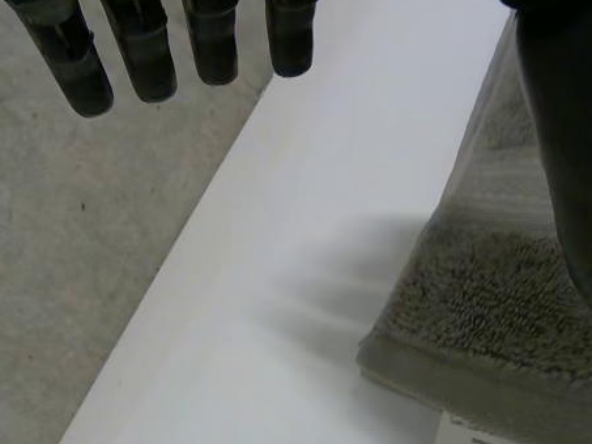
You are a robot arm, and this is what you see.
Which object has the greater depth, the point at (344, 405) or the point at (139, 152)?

point at (139, 152)

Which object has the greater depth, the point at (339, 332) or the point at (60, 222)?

point at (60, 222)

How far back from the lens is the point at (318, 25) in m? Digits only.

0.585

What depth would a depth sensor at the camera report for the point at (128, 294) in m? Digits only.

0.551

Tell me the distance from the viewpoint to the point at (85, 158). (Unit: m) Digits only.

0.526

